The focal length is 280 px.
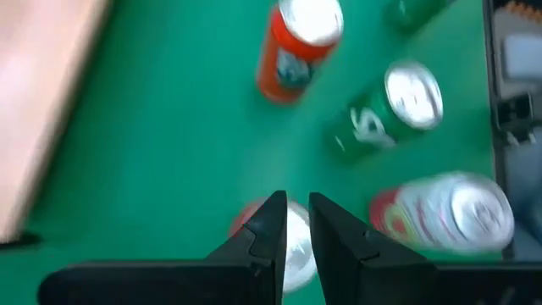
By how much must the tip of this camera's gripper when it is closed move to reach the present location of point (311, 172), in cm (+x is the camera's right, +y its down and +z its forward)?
(3.4, 0.1, 21.3)

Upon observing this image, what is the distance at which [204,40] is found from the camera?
13.14 inches

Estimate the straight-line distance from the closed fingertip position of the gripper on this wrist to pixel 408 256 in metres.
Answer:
0.05

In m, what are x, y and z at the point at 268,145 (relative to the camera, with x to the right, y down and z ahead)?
(-0.005, -0.011, 0.320)

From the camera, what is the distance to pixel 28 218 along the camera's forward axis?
10.08 inches

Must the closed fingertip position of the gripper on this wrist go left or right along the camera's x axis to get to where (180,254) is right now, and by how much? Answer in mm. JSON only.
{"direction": "left", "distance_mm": 103}

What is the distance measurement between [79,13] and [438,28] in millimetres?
469

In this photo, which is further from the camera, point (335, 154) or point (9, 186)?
point (335, 154)

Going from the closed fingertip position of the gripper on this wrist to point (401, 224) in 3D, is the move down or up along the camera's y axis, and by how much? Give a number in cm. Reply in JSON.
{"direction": "down", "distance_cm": 4.6}

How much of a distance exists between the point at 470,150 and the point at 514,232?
0.391ft

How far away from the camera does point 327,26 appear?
22.7 cm

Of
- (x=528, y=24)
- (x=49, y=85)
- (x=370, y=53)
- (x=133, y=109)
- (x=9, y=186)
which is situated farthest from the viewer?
(x=528, y=24)

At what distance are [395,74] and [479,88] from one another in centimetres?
27.2

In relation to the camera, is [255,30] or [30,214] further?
[255,30]

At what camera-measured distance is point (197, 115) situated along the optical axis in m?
0.31

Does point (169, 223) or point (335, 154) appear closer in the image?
point (169, 223)

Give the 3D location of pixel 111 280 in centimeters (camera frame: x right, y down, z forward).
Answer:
(-2.1, 1.6, 3.5)

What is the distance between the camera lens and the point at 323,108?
345mm

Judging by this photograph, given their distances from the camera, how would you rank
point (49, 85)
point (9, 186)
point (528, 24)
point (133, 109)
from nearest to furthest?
1. point (9, 186)
2. point (49, 85)
3. point (133, 109)
4. point (528, 24)

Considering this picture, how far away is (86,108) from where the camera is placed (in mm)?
288

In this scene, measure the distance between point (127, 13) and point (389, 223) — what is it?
0.38 metres

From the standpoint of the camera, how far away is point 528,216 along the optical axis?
0.36m

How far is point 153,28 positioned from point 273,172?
0.730 ft

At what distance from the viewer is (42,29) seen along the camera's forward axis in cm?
25.5

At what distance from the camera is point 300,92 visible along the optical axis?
304mm

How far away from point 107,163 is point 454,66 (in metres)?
0.48

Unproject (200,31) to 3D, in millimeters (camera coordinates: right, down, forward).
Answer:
(-90, -151, 335)
